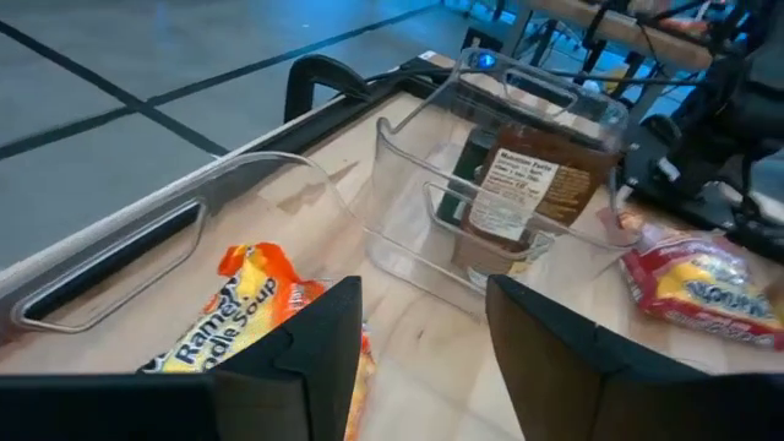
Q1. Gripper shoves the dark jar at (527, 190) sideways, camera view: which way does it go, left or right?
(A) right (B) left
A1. (A) right

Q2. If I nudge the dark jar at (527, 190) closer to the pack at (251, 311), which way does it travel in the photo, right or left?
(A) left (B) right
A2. (A) left

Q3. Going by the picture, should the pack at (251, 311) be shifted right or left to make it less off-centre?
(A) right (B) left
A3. (A) right

